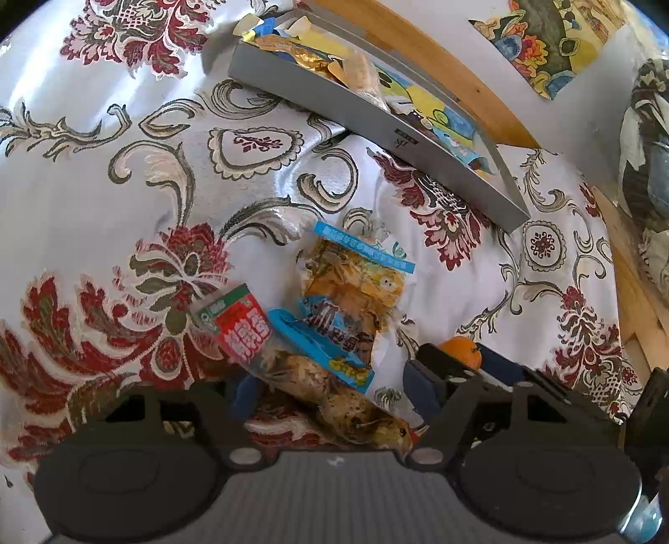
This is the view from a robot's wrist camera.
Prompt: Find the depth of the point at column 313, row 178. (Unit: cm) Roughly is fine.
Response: about 20 centimeters

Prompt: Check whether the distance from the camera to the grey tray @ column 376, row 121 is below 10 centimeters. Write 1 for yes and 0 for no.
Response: 0

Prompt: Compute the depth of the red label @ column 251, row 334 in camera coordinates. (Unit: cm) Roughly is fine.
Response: about 15 centimeters

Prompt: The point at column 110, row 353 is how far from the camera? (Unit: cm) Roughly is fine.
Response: about 11 centimeters

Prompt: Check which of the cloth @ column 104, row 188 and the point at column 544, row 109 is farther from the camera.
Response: the point at column 544, row 109

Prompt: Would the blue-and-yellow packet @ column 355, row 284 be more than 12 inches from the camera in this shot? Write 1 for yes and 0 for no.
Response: 0

